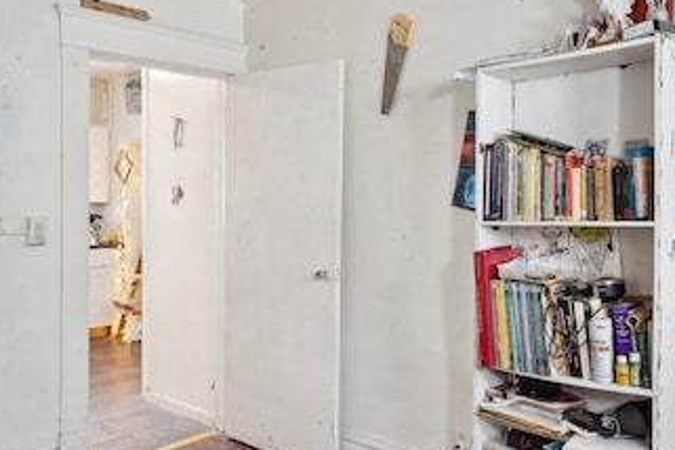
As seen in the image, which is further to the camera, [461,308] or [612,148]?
[461,308]

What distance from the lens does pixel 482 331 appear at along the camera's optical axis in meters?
2.30

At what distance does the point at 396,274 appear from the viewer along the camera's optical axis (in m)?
2.93

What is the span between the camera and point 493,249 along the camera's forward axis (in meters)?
2.36

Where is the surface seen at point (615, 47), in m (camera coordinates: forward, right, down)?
(1.99, 0.86, -0.55)

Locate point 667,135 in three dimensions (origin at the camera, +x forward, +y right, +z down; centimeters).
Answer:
(196, 100, -27)

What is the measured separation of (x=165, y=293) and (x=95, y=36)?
5.72 ft

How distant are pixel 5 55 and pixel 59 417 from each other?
1.61 meters

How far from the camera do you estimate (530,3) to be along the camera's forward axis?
2.46 meters

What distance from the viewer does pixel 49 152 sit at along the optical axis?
289 cm

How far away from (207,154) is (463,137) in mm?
1723

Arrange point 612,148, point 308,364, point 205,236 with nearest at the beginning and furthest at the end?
point 612,148 → point 308,364 → point 205,236

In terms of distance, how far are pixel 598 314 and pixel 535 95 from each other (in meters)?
0.86

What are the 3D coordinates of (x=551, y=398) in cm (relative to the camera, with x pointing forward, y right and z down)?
(225, 75, 60)

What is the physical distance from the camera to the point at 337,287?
3.07 metres

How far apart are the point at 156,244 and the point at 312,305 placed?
1488 mm

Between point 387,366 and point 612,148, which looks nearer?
point 612,148

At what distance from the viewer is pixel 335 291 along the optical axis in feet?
10.1

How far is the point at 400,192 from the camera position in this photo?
9.55ft

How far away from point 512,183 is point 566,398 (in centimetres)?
77

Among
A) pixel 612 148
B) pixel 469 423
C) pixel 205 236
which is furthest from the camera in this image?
pixel 205 236

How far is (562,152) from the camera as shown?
2.25 meters

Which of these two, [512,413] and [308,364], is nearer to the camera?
[512,413]
